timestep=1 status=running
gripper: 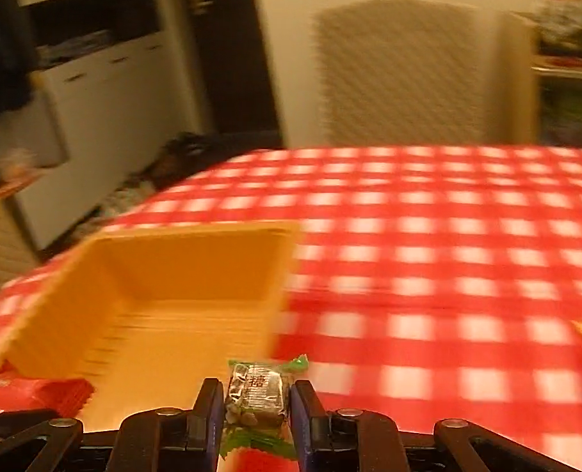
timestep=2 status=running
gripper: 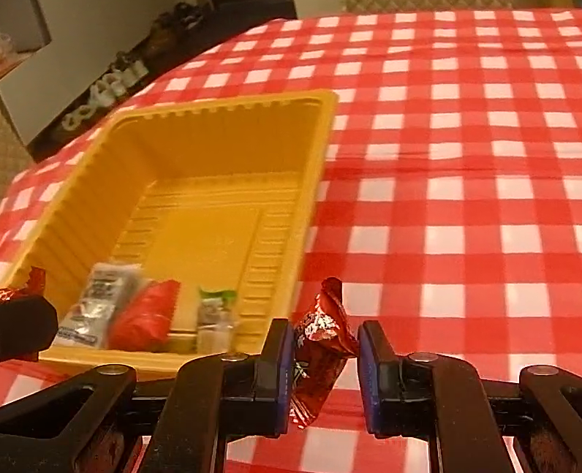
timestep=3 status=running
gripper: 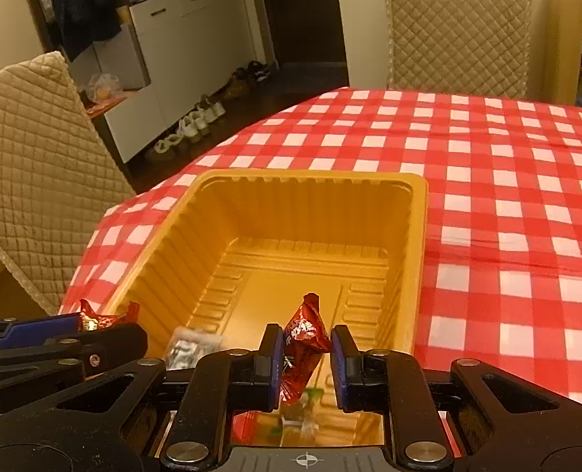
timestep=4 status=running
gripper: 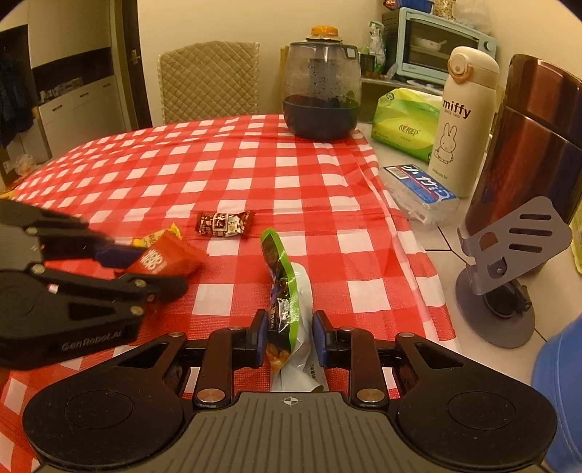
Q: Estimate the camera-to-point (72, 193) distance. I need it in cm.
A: Estimated at 31.8 cm.
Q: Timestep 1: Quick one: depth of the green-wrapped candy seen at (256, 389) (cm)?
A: Close to 13.3 cm.
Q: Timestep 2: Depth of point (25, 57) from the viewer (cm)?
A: Approximately 210.4 cm.
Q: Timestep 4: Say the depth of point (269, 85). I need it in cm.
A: Looks like 112.0 cm.
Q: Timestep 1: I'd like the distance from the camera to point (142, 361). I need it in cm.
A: The depth is 36.9 cm.
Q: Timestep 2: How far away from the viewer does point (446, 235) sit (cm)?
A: It's roughly 38.6 cm from the lens.
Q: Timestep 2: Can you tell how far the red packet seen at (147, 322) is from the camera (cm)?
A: Looks like 32.7 cm.
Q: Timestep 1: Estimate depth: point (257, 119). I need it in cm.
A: Around 338.3 cm.
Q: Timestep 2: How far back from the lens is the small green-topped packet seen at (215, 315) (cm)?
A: About 34.5 cm from the camera.
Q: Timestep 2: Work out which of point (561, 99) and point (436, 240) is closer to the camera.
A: Point (436, 240) is closest.
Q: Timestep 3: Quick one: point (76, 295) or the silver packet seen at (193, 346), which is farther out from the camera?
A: Point (76, 295), I'd say.
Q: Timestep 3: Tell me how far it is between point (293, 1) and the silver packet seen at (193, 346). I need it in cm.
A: Somewhere around 322.2 cm.
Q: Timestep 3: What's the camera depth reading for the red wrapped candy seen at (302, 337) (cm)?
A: The red wrapped candy seen at (302, 337) sits about 13.4 cm away.
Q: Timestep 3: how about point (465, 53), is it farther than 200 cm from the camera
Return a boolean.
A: False
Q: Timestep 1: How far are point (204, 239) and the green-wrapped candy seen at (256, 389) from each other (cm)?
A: Around 28.9 cm.
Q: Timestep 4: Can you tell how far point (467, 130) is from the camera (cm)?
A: The depth is 23.8 cm.
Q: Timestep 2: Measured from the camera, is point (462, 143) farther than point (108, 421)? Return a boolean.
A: True
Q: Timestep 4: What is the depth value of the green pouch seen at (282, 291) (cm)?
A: Estimated at 14.1 cm.
